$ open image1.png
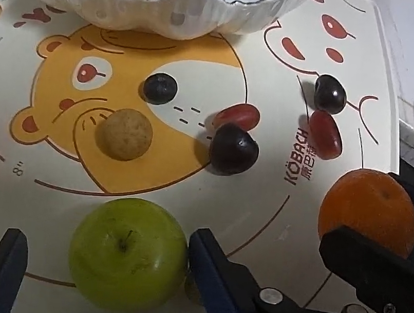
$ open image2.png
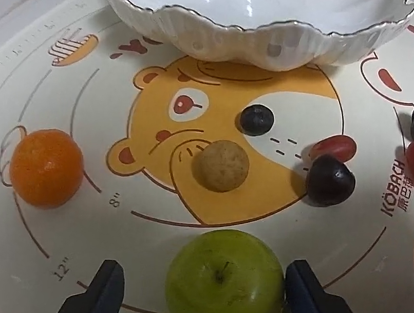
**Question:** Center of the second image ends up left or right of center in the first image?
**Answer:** left

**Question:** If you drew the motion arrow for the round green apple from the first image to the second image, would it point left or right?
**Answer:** right

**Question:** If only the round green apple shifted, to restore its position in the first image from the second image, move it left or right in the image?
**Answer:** left

